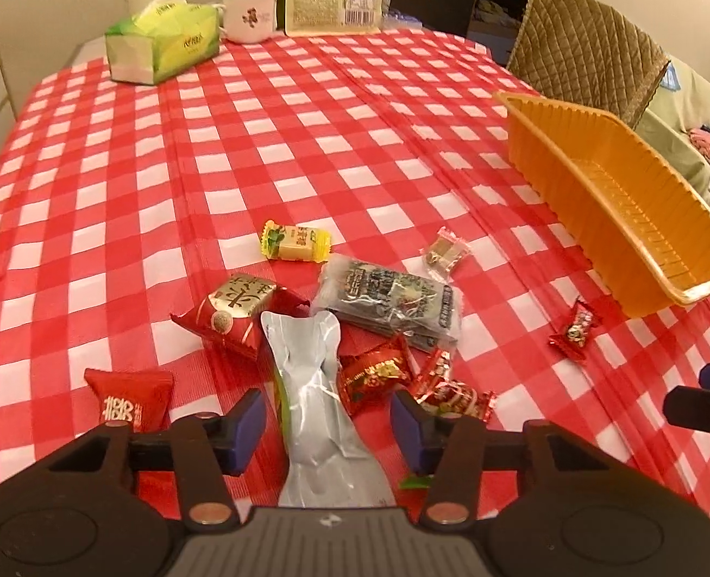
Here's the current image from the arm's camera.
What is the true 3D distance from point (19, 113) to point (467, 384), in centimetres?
156.7 centimetres.

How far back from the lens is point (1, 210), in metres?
0.257 metres.

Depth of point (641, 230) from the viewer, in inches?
14.4 inches.

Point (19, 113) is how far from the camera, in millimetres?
943 millimetres.

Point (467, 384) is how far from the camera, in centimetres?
22.3 centimetres.

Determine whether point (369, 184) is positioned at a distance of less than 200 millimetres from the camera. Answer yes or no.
No.

